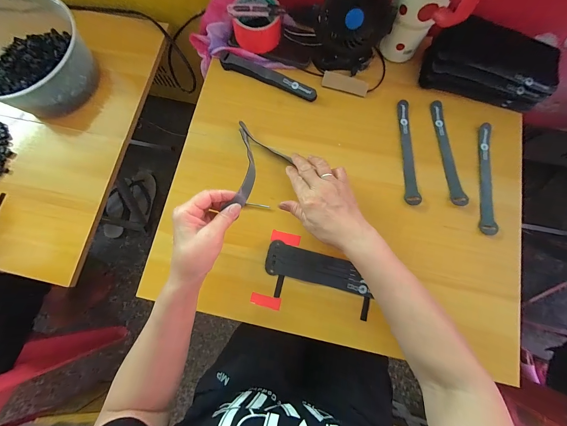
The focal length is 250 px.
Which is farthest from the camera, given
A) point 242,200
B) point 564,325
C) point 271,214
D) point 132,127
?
point 564,325

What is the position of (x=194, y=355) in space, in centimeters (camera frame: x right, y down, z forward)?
(-31.2, 50.0, 88.4)

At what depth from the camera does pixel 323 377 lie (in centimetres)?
46.8

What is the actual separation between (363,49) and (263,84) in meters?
0.193

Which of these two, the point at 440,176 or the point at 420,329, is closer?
the point at 420,329

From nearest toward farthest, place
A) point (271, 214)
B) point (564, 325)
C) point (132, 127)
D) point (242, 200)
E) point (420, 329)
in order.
point (420, 329), point (242, 200), point (271, 214), point (132, 127), point (564, 325)

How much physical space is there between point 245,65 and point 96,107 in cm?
36.9

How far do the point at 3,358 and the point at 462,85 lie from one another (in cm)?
109.2

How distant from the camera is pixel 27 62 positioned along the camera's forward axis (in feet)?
1.732

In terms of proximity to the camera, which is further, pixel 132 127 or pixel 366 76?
pixel 132 127

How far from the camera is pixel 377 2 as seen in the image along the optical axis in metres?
0.381

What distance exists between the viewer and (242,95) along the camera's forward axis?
0.463 metres

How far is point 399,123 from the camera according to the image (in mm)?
453

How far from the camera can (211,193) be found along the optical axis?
32.4 centimetres

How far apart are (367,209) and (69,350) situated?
0.921 metres

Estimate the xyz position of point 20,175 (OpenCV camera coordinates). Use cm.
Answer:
(-55.4, -7.9, 52.8)

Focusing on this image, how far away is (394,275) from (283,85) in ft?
1.235

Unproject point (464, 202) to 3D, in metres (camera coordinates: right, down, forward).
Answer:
(0.303, -0.018, 0.415)

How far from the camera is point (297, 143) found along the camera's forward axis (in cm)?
45.5

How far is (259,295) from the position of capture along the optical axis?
400 millimetres

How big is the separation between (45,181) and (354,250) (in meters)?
0.669

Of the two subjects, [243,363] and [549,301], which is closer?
[243,363]

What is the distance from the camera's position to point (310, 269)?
0.408 metres
